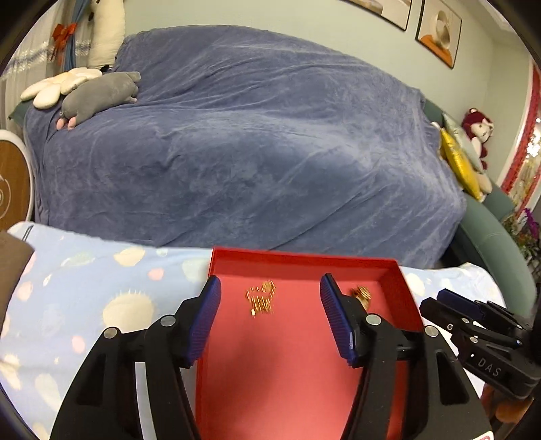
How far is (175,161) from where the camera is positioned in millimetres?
574

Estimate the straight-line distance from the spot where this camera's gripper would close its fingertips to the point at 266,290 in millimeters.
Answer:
117

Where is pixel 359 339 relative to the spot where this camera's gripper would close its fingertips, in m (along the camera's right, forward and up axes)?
(0.034, -0.063, -0.008)

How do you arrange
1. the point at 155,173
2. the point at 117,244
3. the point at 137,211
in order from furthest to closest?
1. the point at 137,211
2. the point at 155,173
3. the point at 117,244

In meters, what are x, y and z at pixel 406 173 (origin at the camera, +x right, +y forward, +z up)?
(0.562, 0.723, 0.226)

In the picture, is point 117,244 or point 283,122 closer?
point 117,244

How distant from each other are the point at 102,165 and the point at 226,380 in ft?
2.45

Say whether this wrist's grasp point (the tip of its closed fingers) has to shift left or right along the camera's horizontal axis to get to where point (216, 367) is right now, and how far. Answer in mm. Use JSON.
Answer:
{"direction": "left", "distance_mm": 53}

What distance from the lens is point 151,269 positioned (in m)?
0.22

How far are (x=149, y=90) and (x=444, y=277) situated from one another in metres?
1.38

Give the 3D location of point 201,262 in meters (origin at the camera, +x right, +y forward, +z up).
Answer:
(-0.088, 0.249, -0.043)

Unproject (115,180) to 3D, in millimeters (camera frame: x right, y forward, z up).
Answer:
(-540, 564, 163)

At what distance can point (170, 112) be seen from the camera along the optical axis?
2.206 feet

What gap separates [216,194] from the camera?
2.084 ft

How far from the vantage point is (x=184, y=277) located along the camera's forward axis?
0.23 m

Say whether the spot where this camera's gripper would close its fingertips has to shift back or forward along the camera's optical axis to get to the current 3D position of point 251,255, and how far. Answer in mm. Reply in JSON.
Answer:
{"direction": "forward", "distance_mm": 91}

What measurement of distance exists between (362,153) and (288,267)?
27.07 inches

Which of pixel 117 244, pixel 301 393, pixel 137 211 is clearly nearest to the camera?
pixel 301 393

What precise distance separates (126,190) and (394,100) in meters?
1.48

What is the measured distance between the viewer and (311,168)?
2.070 feet

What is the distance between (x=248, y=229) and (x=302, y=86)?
0.73 metres

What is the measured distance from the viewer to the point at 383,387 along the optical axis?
0.04m

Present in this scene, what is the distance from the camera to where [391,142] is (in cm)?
88.8

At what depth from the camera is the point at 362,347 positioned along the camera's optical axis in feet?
0.21

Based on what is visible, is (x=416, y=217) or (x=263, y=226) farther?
(x=416, y=217)

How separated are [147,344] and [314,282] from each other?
0.23 meters
